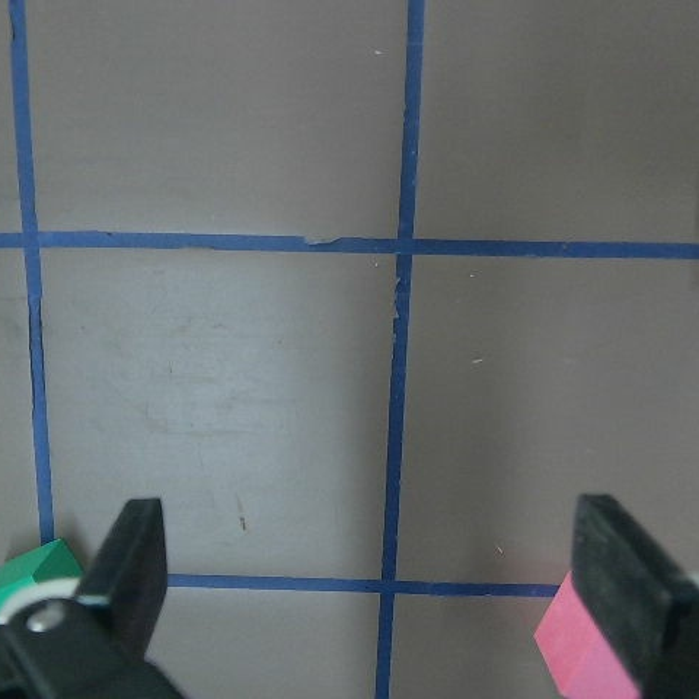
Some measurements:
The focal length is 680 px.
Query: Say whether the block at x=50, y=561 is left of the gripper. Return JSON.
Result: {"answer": true}
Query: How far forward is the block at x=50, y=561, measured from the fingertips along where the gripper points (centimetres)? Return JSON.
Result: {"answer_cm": 26.5}
